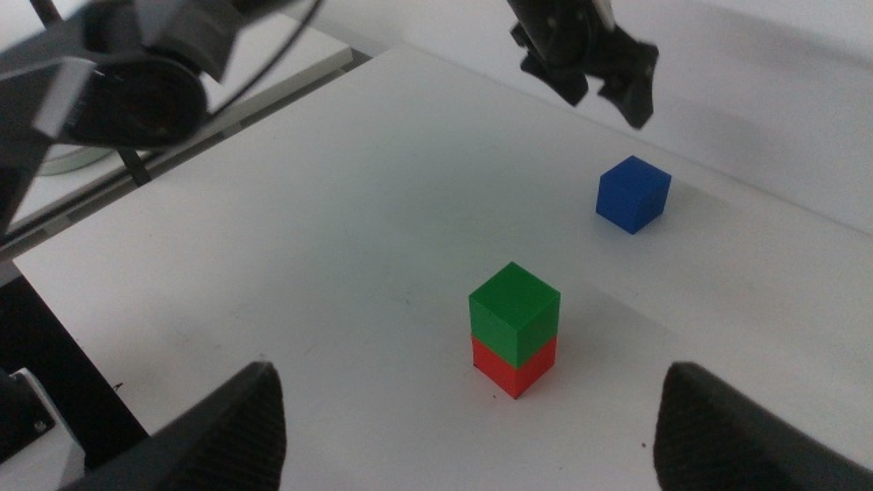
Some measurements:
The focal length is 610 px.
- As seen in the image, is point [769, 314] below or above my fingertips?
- Above.
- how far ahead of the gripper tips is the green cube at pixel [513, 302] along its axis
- 31.5 cm.
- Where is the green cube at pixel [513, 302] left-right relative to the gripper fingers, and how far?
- 5.1 cm right.
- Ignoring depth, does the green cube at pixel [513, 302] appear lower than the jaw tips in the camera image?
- No.
